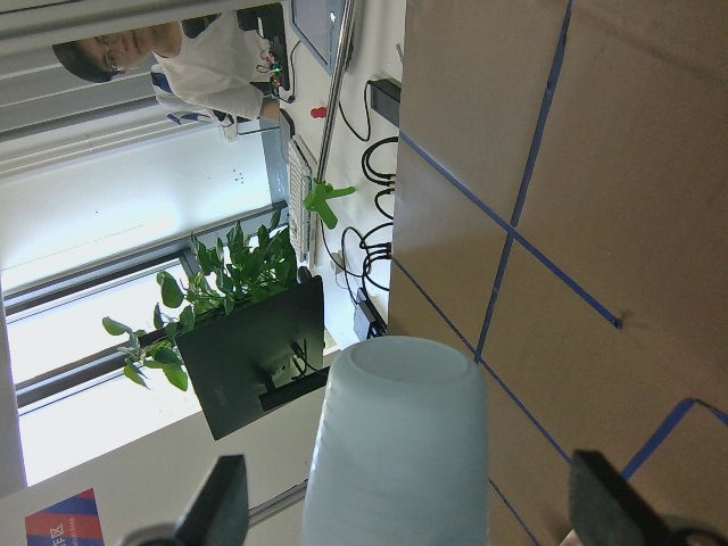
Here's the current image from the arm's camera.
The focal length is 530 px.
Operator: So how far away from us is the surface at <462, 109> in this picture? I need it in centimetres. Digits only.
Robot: 59.5
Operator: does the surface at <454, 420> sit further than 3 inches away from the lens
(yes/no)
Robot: Yes.
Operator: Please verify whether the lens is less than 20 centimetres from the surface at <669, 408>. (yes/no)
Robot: No.
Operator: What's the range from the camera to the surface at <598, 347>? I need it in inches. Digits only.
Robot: 21.1
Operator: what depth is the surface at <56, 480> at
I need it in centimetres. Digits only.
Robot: 246.6
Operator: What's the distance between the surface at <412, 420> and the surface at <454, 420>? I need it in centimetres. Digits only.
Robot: 1.4
